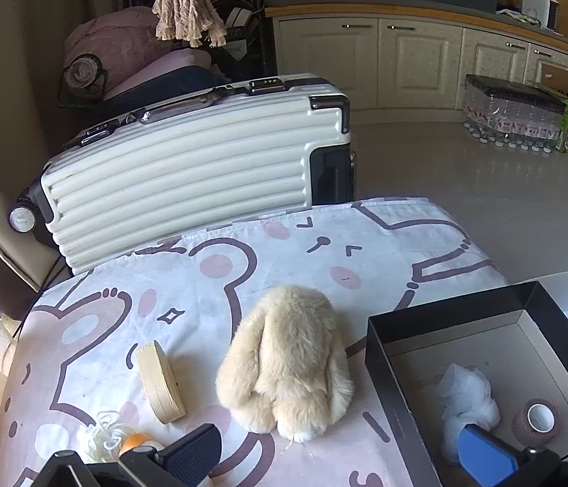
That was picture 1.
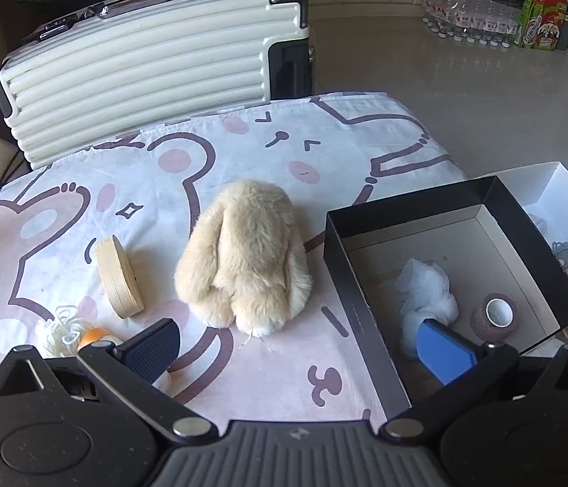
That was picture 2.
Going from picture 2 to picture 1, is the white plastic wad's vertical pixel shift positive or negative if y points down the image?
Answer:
positive
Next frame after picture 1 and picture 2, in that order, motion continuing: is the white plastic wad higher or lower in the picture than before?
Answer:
higher
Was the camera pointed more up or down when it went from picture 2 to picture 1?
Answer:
up
